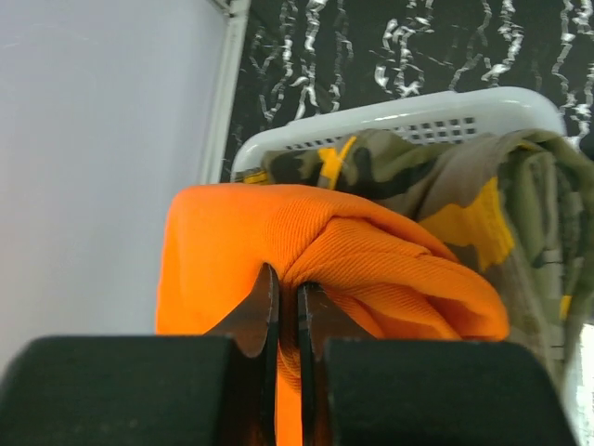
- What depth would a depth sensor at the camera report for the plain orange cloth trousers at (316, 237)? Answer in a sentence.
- It's roughly 12.2 cm from the lens.
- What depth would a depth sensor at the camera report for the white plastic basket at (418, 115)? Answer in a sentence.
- It's roughly 27.2 cm from the lens.
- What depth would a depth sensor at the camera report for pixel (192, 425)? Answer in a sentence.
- It's roughly 3.2 cm from the lens.
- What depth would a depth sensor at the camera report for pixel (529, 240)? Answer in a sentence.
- It's roughly 18.6 cm from the lens.
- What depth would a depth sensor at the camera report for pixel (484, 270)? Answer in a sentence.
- It's roughly 20.4 cm from the lens.
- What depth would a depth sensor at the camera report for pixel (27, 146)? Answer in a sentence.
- It's roughly 37.9 cm from the lens.
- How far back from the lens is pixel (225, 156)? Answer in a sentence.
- It's about 50.4 cm away.
